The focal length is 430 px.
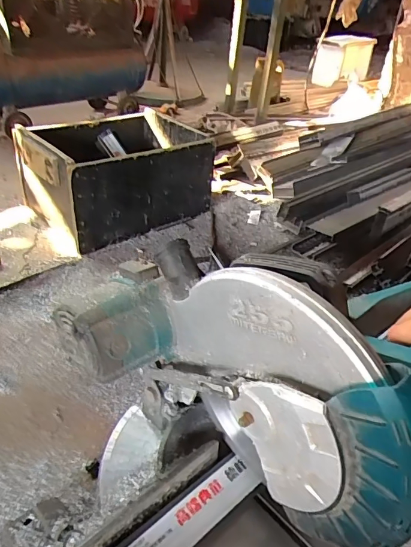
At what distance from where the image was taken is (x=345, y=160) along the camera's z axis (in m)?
1.390

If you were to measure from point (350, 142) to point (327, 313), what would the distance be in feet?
4.860

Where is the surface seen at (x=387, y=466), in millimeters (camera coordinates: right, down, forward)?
(129, 137, 302)

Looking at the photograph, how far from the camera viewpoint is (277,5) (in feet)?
5.202

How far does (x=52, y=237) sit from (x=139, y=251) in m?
0.246

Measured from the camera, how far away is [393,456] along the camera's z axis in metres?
0.297

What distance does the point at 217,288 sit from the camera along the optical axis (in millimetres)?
399

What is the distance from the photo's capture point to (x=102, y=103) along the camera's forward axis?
83.83 inches

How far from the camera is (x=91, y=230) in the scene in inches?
41.71

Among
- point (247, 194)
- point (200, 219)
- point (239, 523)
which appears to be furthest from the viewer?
point (247, 194)

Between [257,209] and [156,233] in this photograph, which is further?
[257,209]

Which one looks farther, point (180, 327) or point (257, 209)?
point (257, 209)

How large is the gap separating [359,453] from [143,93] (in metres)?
2.416

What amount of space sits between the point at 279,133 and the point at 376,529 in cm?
150.3

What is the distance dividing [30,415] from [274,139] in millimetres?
1260

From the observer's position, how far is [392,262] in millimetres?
977

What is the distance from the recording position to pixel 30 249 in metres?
1.079

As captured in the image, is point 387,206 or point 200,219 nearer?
point 387,206

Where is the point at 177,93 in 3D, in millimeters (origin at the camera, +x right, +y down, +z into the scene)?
(-164, -1066, 2519)

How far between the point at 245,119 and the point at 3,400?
1.604 metres

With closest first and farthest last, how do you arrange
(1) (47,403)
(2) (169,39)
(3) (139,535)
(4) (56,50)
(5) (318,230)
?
(3) (139,535), (1) (47,403), (5) (318,230), (4) (56,50), (2) (169,39)

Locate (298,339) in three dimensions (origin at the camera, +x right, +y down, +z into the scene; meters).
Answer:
(0.075, 0.052, 0.342)

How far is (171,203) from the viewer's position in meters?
1.188
